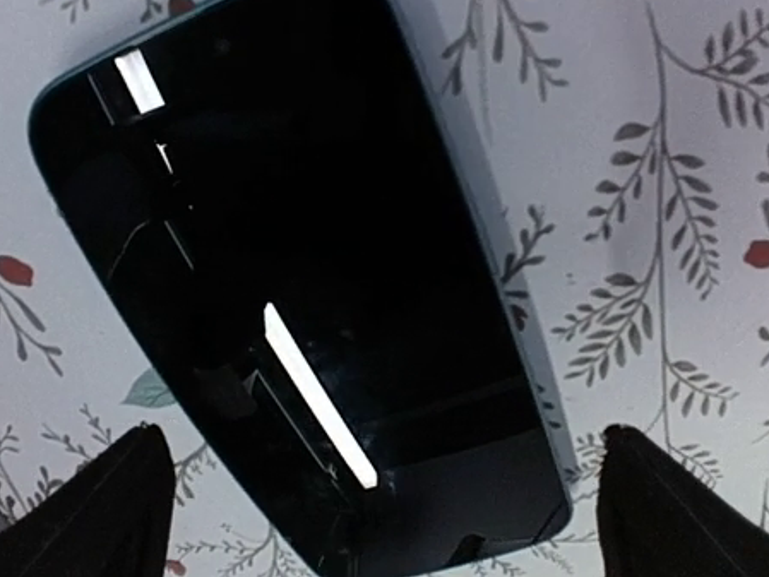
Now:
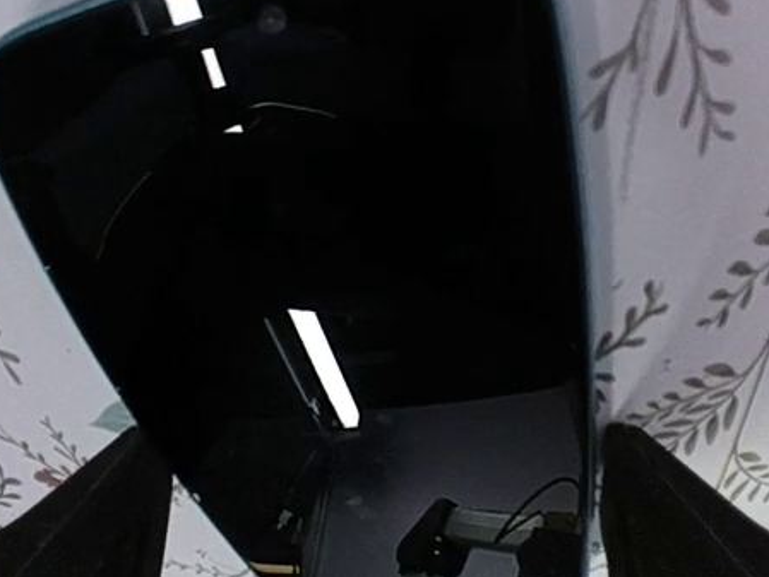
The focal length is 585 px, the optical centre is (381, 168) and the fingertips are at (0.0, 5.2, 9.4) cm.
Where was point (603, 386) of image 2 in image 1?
[520, 302]
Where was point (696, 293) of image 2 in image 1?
[574, 212]
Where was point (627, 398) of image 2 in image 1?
[546, 312]
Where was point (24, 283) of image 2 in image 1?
[66, 278]
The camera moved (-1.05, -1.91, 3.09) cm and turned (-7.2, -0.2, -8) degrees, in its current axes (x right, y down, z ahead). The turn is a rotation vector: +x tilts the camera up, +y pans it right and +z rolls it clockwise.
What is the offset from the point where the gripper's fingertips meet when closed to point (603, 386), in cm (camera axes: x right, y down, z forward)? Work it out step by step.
Same point in image 1: (520, 302)
Lens distortion: too large to triangulate
Depth by eye ≈ 8.6 cm
Right of the camera ≈ 3.6 cm
Down from the camera ≈ 3.6 cm
From the fingertips = (right, down, depth) − fingertips = (3.6, 3.6, 8.6) − (0.0, 5.2, 9.4) = (3.6, -1.6, -0.8) cm
Between the fingers? maybe
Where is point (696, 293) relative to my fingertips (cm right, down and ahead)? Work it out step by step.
Same point in image 1: (574, 212)
Lens distortion: too large to triangulate
Depth by eye ≈ 7.9 cm
Right of the camera ≈ 4.8 cm
Down from the camera ≈ 1.9 cm
From the fingertips = (right, down, depth) − fingertips = (4.8, 1.9, 7.9) − (0.0, 5.2, 9.4) = (4.8, -3.3, -1.5) cm
Between the fingers? no
